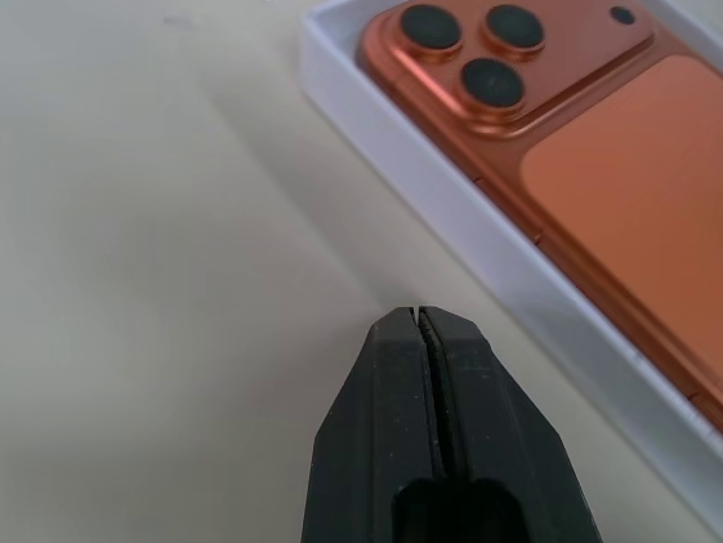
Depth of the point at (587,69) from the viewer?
118 mm
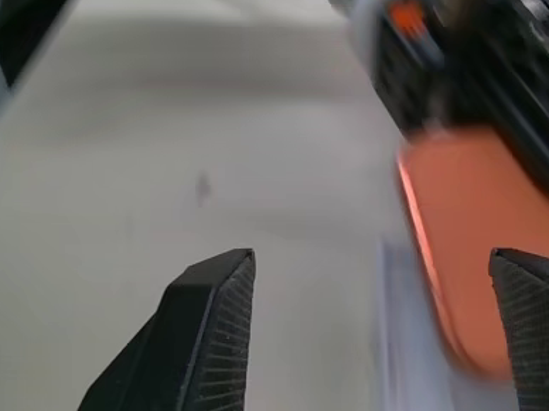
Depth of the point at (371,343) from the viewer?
167 mm
